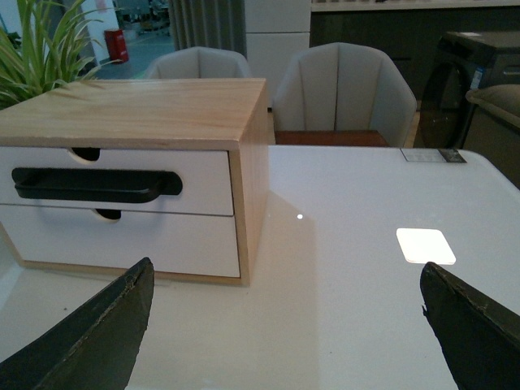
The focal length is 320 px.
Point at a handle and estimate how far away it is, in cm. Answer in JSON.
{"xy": [93, 184], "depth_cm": 34.4}
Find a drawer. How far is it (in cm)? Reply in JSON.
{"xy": [204, 175], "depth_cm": 34.4}
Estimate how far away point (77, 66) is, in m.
0.651
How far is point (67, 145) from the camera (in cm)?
34.9
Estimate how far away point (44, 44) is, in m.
0.607
